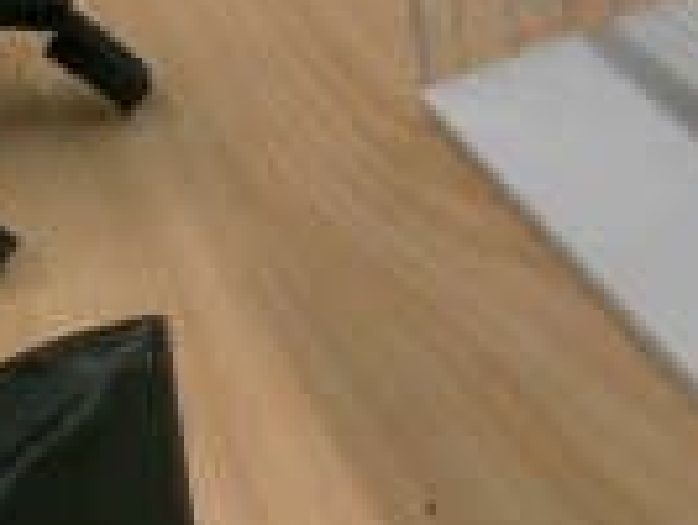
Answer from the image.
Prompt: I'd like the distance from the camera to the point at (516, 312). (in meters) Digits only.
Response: 0.371

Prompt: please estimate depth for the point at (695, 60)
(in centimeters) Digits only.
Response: 44.0

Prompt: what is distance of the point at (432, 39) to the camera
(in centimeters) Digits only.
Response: 48.4

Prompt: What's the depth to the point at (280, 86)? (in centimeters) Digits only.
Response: 48.3

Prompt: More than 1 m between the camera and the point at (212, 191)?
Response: No

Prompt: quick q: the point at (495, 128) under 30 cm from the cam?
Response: No

